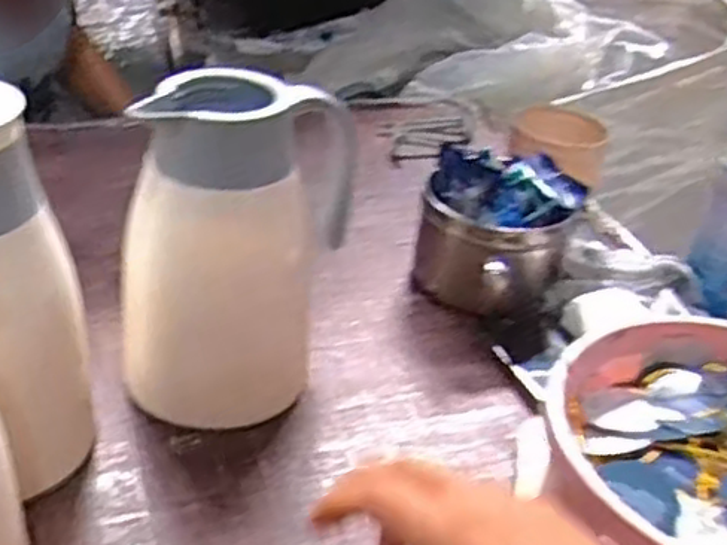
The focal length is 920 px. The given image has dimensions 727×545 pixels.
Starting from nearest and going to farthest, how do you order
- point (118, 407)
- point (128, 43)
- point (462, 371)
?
point (118, 407) → point (462, 371) → point (128, 43)

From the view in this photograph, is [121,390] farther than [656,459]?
Yes

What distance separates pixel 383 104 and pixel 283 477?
0.727m

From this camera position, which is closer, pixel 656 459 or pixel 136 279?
pixel 656 459

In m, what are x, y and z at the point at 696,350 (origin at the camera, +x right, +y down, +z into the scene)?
(0.223, 0.052, 0.616)

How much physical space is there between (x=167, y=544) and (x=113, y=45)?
197.1 centimetres

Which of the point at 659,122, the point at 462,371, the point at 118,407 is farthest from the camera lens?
the point at 659,122

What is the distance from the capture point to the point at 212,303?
63.9cm

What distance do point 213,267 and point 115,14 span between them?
1920 mm

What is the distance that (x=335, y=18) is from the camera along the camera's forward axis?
6.961 ft

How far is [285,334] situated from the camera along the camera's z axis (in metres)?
0.677

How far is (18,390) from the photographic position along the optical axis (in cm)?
53.9

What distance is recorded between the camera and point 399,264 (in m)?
0.884

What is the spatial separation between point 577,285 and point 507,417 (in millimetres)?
164

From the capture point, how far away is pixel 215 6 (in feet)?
7.320

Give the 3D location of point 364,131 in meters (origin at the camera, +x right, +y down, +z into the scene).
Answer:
(0.001, -0.178, 1.160)

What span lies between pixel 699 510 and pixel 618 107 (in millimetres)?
824

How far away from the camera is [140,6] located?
7.807 ft

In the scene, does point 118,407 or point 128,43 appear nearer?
point 118,407

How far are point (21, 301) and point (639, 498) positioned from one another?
36.7 centimetres

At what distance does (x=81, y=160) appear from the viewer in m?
1.041

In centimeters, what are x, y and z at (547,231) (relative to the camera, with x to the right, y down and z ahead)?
(16.0, -3.6, 80.0)

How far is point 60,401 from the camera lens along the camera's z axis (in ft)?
1.887
